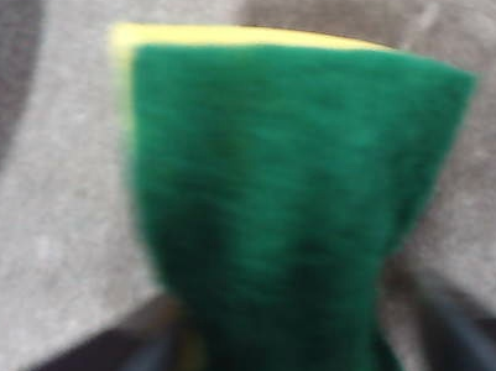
1. Tell me the sideways distance I'd have to cover to line up with the sponge. Write numbers in words.
six millimetres left
2. How far from the camera would you say the sponge is? Write numbers in words.
one hundred twenty-six millimetres
3. Estimate the vertical offset, in the gripper's own frame, from the end-effector axis to the sponge. Write numbers in words.
thirty-one millimetres up
